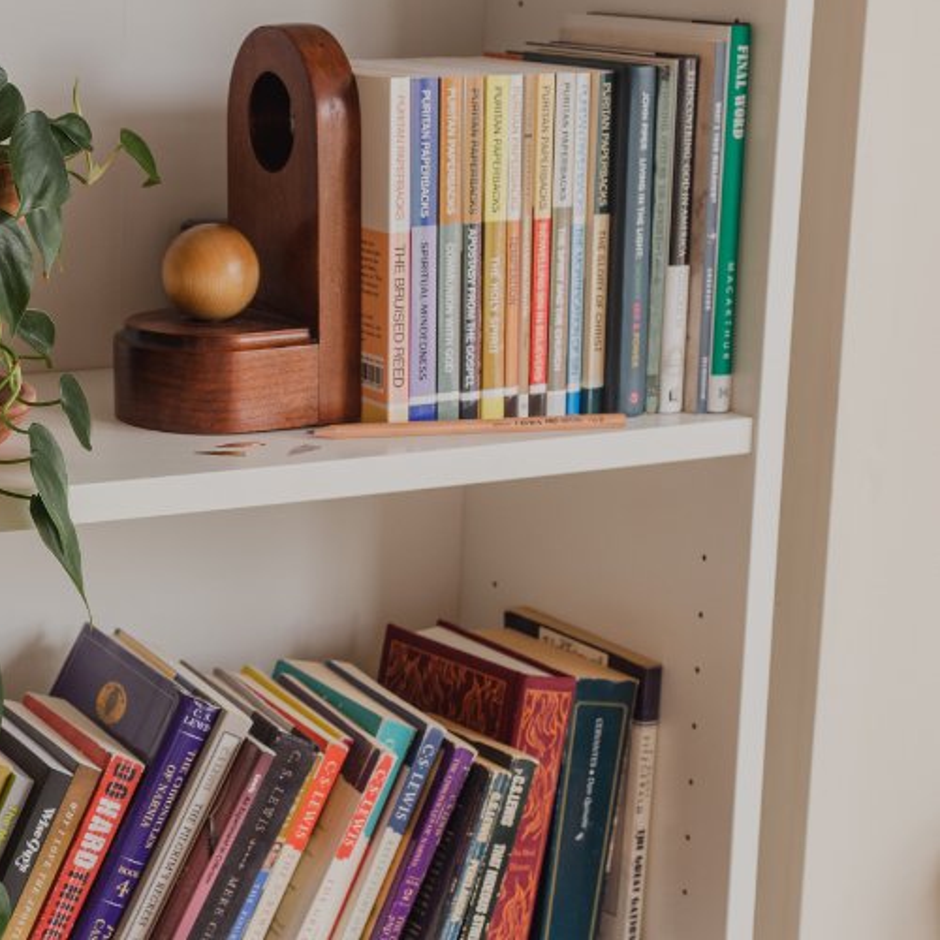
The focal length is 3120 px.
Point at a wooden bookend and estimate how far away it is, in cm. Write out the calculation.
Location: (290, 250)
Edges: (226, 431), (328, 32)
Size in pixels = sqrt((328 - 226)^2 + (431 - 32)^2) = 412 px
Physical size ≈ 21.6 cm
Depth = focal length * physical size / size in pixels = 3120 * 21.6 / 412 = 163.6 cm
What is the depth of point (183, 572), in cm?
185.6
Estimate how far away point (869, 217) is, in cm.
166.8
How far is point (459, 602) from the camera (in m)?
1.967
